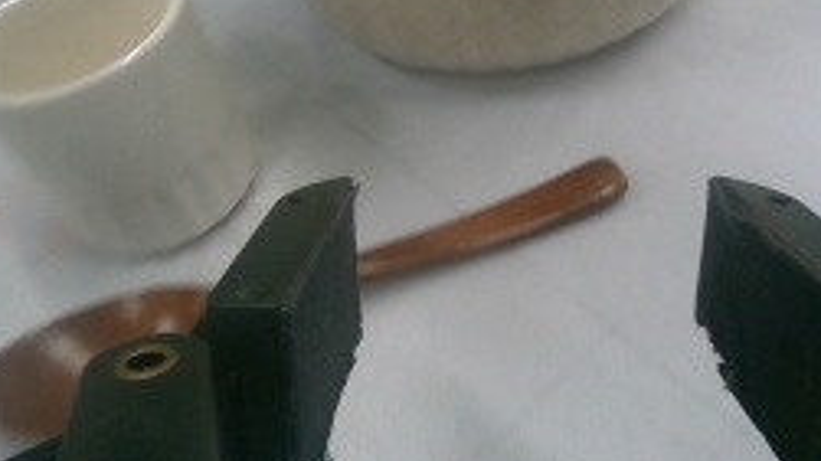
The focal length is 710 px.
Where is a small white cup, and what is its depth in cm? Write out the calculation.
Location: (89, 80)
Edge pixels: (18, 157), (213, 65)
Span in pixels = √((213 - 18)² + (157 - 65)²) = 216 px
Actual span ≈ 5.6 cm
Distance = focal length × actual span / span in pixels = 710 × 5.6 / 216 = 18.4 cm
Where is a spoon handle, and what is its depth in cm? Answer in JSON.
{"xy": [587, 187], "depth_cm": 21.5}
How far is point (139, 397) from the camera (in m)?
0.062
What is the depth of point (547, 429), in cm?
17.2
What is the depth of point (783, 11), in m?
0.262
